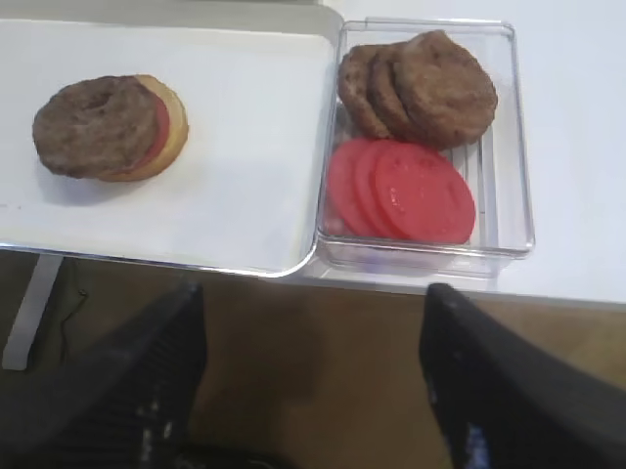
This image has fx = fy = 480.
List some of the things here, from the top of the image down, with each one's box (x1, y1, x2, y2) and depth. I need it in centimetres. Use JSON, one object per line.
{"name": "white tray", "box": [0, 0, 341, 277], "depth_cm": 41.6}
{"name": "clear plastic container", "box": [317, 20, 535, 277], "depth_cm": 36.6}
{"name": "brown burger patty", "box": [394, 30, 498, 149], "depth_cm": 34.1}
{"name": "brown burger patty", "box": [368, 43, 419, 141], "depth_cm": 33.2}
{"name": "brown burger patty", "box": [337, 45, 392, 139], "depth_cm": 34.5}
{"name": "brown burger patty", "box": [32, 76, 158, 178], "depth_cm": 35.4}
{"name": "red tomato slice", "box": [119, 93, 170, 174], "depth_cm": 37.1}
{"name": "red tomato slice", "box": [328, 139, 378, 236], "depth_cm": 32.1}
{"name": "red tomato slice", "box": [354, 140, 403, 238], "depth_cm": 32.0}
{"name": "red tomato slice", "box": [375, 144, 475, 243], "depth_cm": 32.9}

